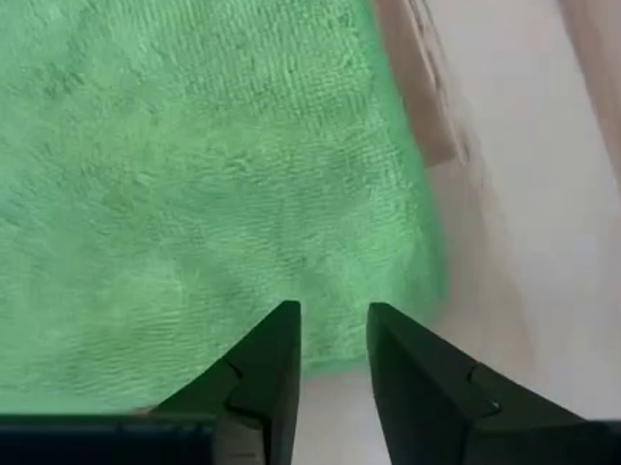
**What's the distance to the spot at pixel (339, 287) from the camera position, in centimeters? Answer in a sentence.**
The spot at pixel (339, 287) sits 14.0 cm from the camera.

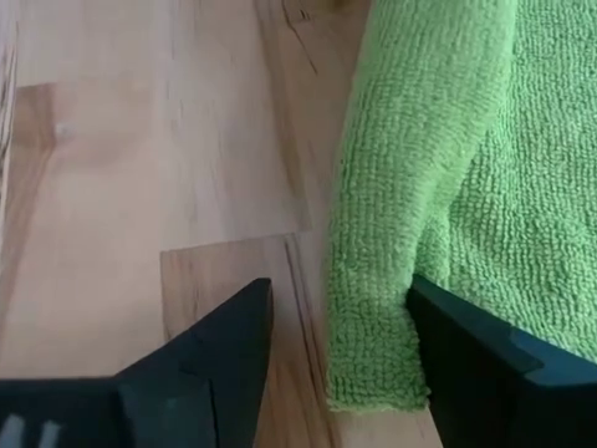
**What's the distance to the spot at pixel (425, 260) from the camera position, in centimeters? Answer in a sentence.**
The spot at pixel (425, 260) sits 10.4 cm from the camera.

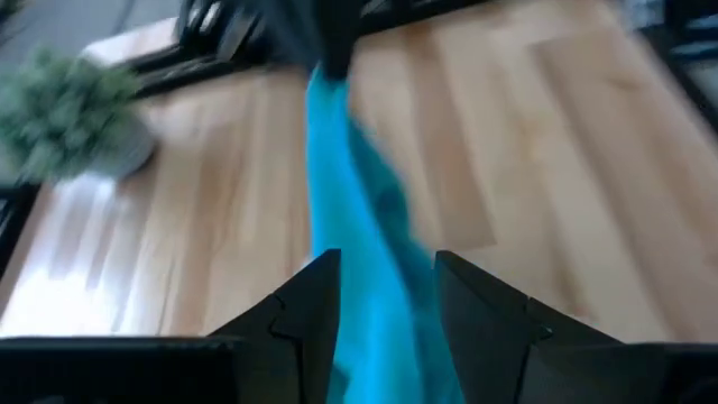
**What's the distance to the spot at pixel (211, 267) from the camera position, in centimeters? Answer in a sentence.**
The spot at pixel (211, 267) sits 35.0 cm from the camera.

